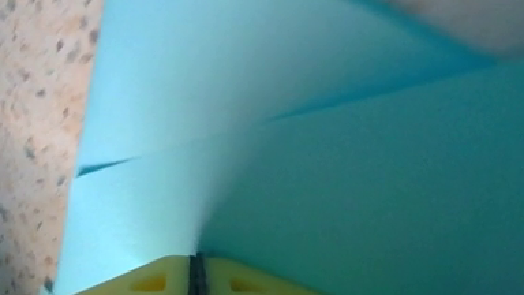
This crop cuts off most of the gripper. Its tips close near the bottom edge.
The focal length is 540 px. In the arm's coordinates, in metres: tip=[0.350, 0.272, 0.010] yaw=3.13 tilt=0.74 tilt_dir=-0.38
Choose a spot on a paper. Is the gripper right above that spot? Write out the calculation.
Paper: at (225, 37)
Where the gripper would land: (204, 279)
Offset right in the picture ≈ 0.006 m
Offset up in the picture ≈ 0.044 m
Picture right, in the arm's axes = (cos(yaw), sin(yaw)) = (cos(3.13), sin(3.13)) = (-1.000, 0.012)
Picture up, in the arm's axes = (-sin(yaw), cos(yaw)) = (-0.012, -1.000)
Move = offset right × picture right + offset up × picture up = 0.006 × (-1.000, 0.012) + 0.044 × (-0.012, -1.000) = (-0.007, -0.044) m
New position = tip + move = (0.350, 0.272) + (-0.007, -0.044) = (0.343, 0.228) m
Distance to move = √((-0.007)² + (-0.044)²) = 0.045 m
Lined up (within 0.02 m)? 0.045 ≥ 0.02, so no
